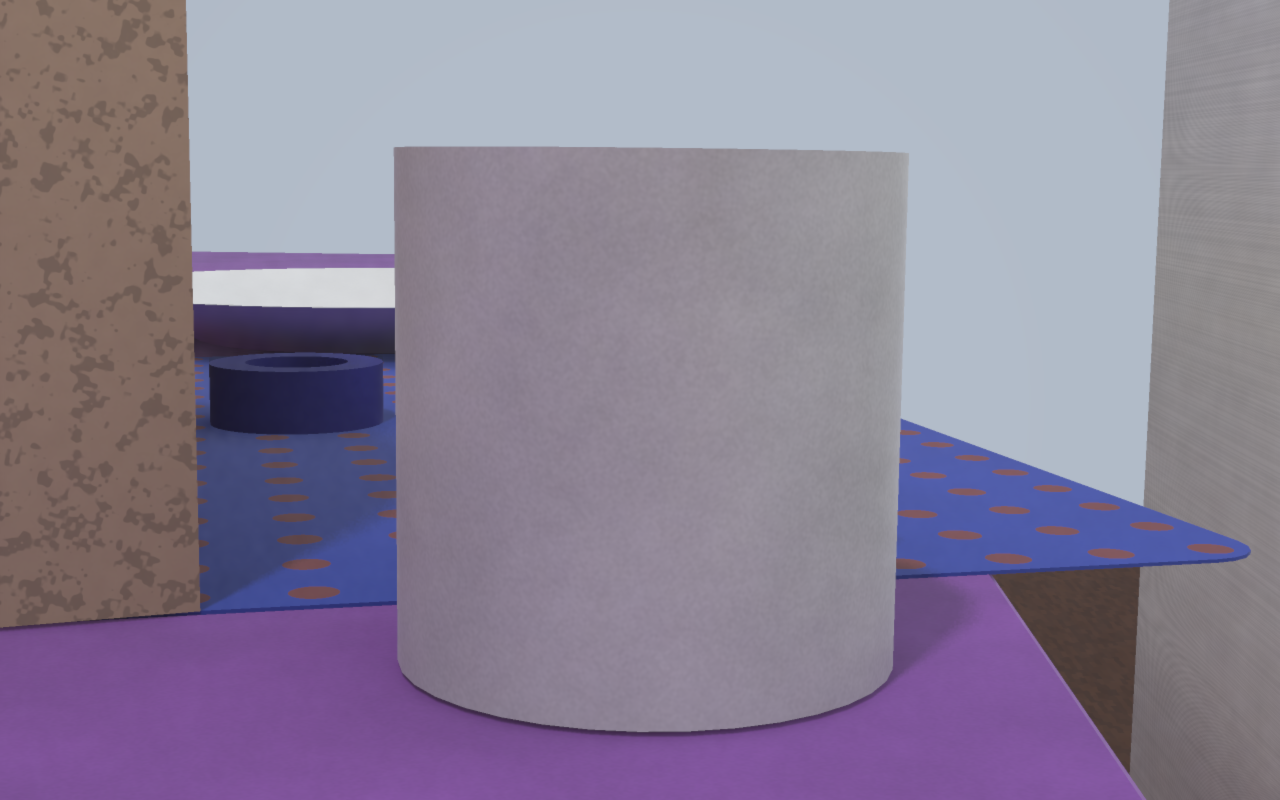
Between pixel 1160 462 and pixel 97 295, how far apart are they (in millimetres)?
1372

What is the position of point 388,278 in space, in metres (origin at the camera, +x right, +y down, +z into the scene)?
(-0.137, -0.066, 0.937)

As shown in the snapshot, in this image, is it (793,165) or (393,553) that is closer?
(793,165)

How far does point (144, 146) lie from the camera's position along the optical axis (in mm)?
298

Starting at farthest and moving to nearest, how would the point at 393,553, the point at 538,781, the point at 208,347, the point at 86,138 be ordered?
the point at 208,347
the point at 393,553
the point at 86,138
the point at 538,781

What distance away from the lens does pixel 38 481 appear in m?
0.30

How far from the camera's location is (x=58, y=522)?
301mm

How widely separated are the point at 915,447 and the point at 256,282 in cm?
49.8

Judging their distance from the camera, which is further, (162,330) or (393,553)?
(393,553)

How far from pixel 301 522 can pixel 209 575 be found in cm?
5.2

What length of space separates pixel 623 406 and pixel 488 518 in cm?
2.7

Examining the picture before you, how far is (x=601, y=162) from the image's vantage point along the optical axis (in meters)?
0.24

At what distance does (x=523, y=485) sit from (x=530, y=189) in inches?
1.67

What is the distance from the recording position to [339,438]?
20.11 inches

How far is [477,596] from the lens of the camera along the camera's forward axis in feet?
0.83

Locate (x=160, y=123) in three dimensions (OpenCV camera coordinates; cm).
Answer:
(-8.3, -4.8, 29.9)

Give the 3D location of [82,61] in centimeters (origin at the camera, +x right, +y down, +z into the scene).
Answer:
(-9.5, -5.8, 29.3)

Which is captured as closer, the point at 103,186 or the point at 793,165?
the point at 793,165

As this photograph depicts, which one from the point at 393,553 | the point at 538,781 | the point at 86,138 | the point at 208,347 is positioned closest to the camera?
the point at 538,781

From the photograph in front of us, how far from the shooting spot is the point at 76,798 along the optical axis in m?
0.22

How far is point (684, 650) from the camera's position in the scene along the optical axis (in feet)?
0.81

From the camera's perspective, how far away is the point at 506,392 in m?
0.25

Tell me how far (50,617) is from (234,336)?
445 mm
